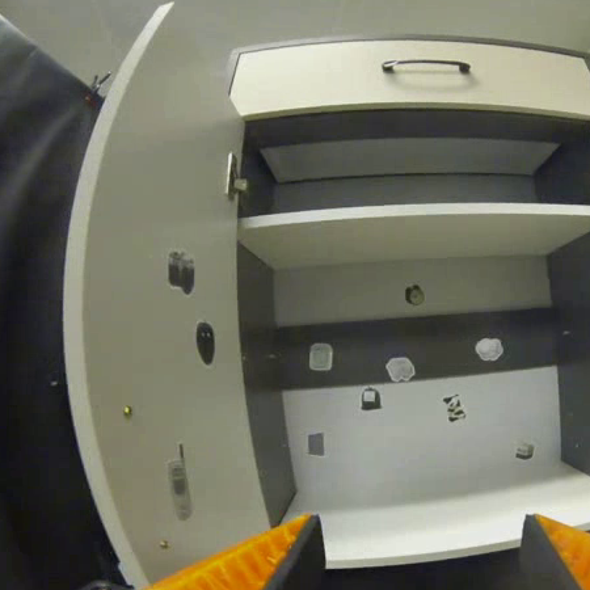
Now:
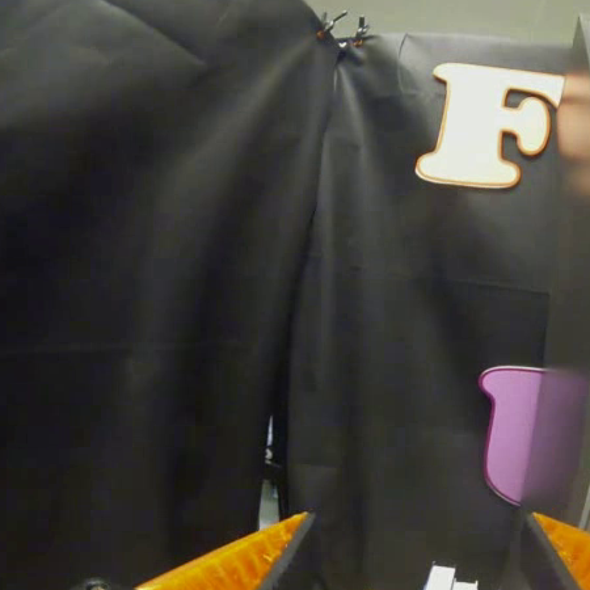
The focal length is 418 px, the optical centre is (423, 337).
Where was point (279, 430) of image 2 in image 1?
hidden
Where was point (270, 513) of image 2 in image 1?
hidden
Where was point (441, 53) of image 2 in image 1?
hidden
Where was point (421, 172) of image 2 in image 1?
hidden
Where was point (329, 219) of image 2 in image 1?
hidden
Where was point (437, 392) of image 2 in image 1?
hidden
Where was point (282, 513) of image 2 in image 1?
hidden
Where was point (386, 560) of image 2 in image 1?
hidden
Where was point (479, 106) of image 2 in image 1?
hidden
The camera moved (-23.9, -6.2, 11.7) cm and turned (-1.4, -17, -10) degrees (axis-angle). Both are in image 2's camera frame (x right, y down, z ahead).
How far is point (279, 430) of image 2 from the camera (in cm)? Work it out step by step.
In image 1: hidden, so can't triangulate
Depth ≈ 65.5 cm
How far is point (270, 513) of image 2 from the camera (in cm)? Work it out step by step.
In image 1: hidden, so can't triangulate
Depth ≈ 65.7 cm
